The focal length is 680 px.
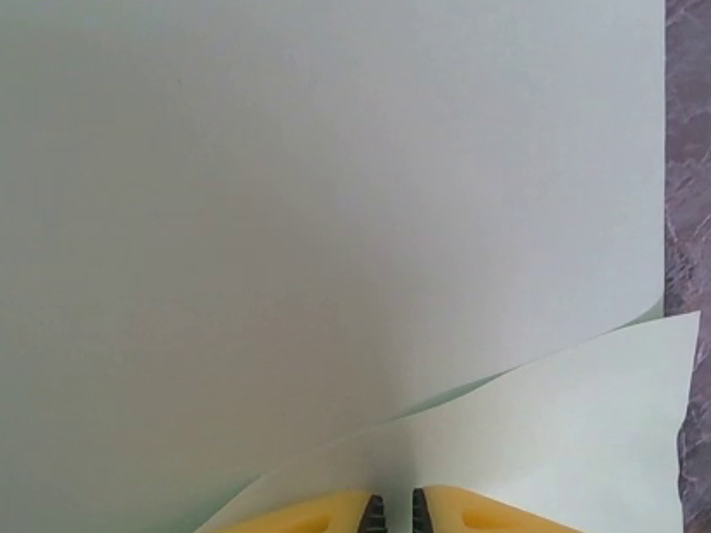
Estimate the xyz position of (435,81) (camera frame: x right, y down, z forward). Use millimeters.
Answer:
(10, -22, 81)

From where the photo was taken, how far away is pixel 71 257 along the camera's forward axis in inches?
2.63

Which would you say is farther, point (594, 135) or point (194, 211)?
point (594, 135)

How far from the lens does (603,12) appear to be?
90mm

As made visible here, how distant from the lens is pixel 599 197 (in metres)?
0.098

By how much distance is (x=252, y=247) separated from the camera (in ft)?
0.247

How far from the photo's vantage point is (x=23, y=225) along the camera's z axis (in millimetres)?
64

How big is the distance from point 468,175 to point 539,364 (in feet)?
0.107

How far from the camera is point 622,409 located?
0.368ft

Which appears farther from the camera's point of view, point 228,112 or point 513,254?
point 513,254

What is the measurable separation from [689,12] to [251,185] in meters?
0.071

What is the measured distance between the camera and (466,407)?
9.5 centimetres

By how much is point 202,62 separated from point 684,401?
10.2cm

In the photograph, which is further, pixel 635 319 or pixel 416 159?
pixel 635 319

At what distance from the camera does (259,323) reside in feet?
0.255

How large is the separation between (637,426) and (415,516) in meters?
0.050

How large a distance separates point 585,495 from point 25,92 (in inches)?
4.01

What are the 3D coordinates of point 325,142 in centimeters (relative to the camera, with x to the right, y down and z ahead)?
(-0.3, -1.4, 7.6)

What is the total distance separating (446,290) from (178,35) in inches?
1.77

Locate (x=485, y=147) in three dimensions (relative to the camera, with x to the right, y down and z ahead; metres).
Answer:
(0.017, -0.015, 0.086)

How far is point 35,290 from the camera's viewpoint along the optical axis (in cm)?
6.6
